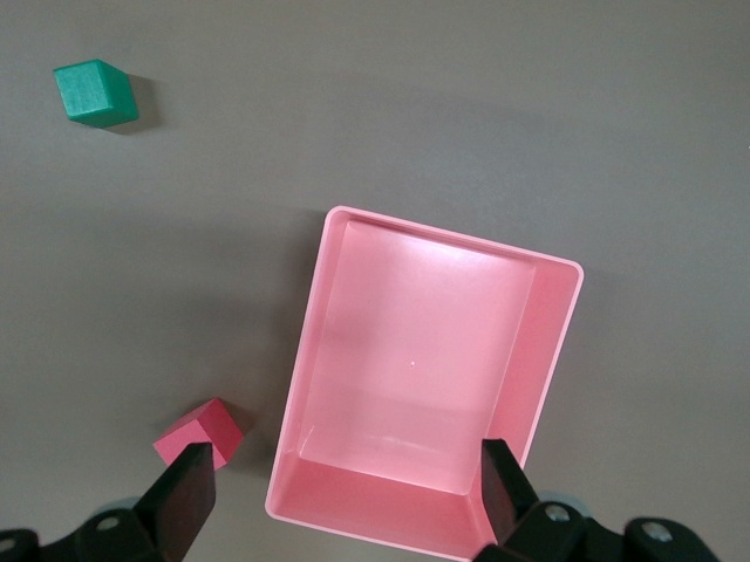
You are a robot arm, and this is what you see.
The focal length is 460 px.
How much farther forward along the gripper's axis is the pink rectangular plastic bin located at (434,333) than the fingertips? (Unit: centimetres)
about 35 centimetres
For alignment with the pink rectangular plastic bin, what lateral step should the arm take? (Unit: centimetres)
right by 8 centimetres
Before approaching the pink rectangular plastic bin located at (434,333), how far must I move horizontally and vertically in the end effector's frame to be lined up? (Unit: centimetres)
right by 8 centimetres and down by 4 centimetres
